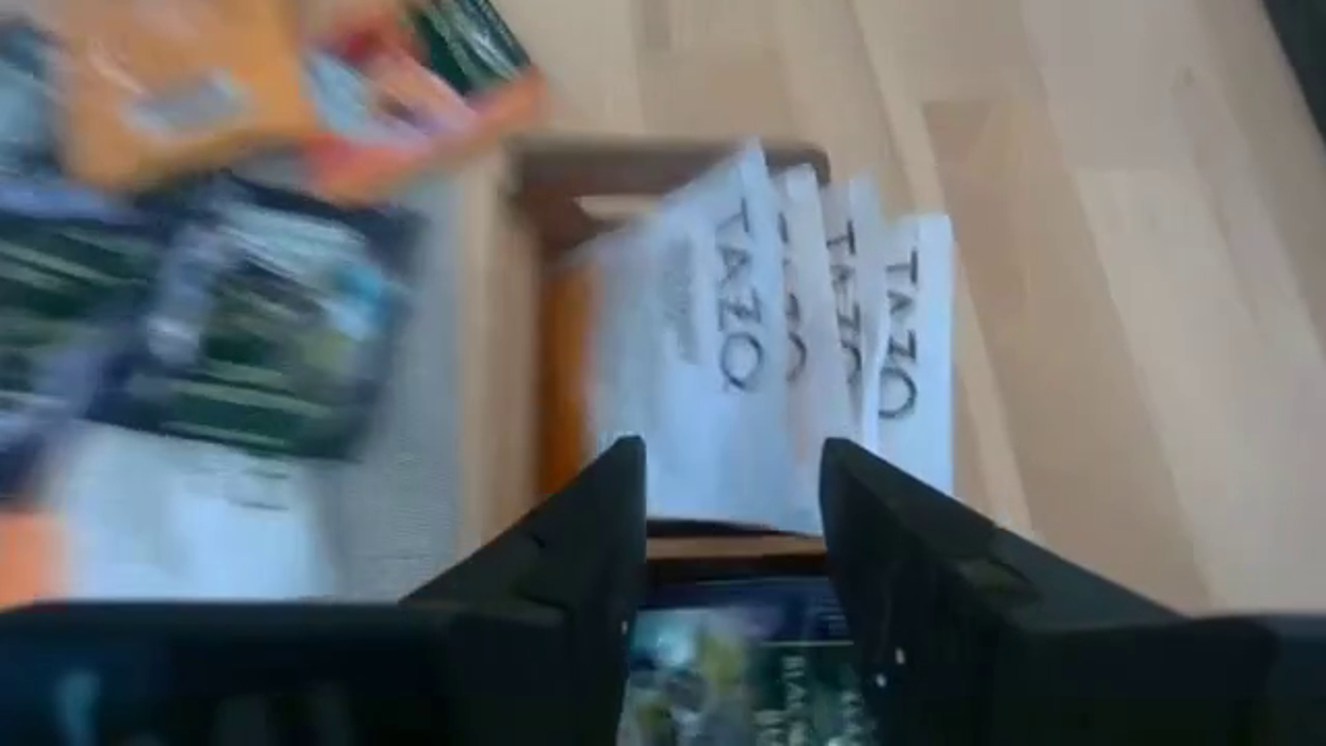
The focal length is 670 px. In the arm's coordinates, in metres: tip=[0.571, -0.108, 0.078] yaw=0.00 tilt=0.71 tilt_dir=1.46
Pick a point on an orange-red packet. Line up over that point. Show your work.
Orange-red packet: at (181, 90)
Spot straight below the gripper: (706, 507)
Offset right in the image ≈ -0.154 m
Offset up in the image ≈ 0.131 m
Image right, in the arm's axes = (cos(yaw), sin(yaw)) = (cos(0.00), sin(0.00)) = (1.000, 0.000)
Image up, in the arm's axes = (-sin(yaw), cos(yaw)) = (0.000, 1.000)
Move = offset right * image right + offset up * image up = -0.154 * (1.000, 0.000) + 0.131 * (0.000, 1.000) = (-0.154, 0.131) m
Target = tip + move = (0.571, -0.108) + (-0.154, 0.131) = (0.417, 0.023) m
Distance to move = sqrt((-0.154)^2 + 0.131^2) = 0.202 m
Lined up before moving (within 0.02 m)? 0.202 >= 0.02, so no
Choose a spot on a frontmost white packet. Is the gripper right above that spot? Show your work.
Frontmost white packet: at (688, 334)
Spot straight below the gripper: (706, 507)
Offset right in the image ≈ -0.004 m
Offset up in the image ≈ 0.033 m
Image right, in the arm's axes = (cos(yaw), sin(yaw)) = (cos(0.00), sin(0.00)) = (1.000, 0.000)
Image up, in the arm's axes = (-sin(yaw), cos(yaw)) = (0.000, 1.000)
Move = offset right * image right + offset up * image up = -0.004 * (1.000, 0.000) + 0.033 * (0.000, 1.000) = (-0.004, 0.033) m
Target = tip + move = (0.571, -0.108) + (-0.004, 0.033) = (0.567, -0.075) m
Distance to move = sqrt((-0.004)^2 + 0.033^2) = 0.033 m
Lined up (within 0.02 m)? 0.033 >= 0.02, so no
